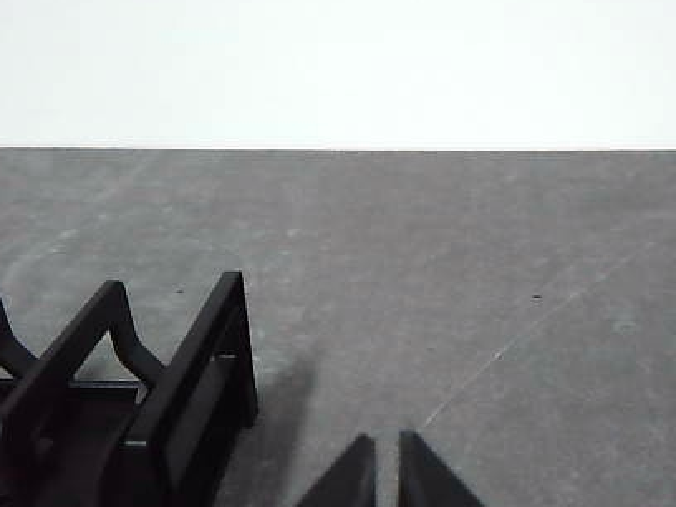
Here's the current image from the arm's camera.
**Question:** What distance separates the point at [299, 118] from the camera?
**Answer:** 29.1 in.

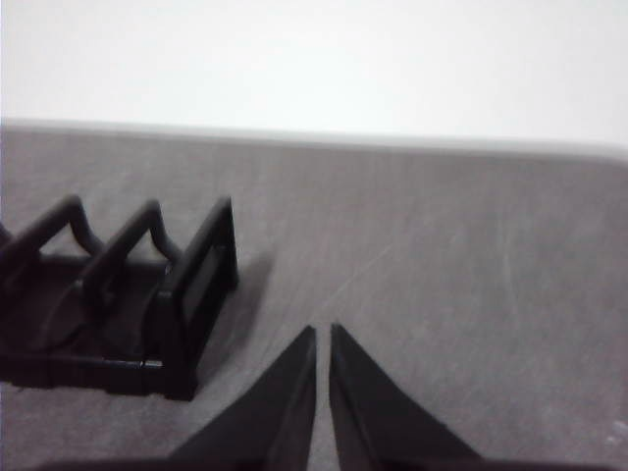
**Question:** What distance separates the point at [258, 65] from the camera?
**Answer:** 26.8 in.

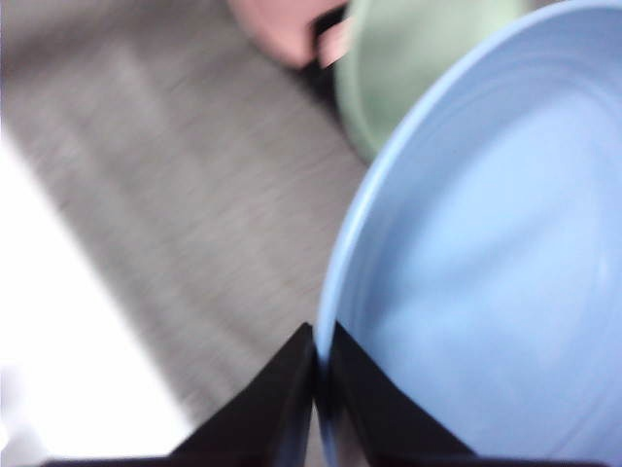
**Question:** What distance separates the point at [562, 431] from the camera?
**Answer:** 6.4 in.

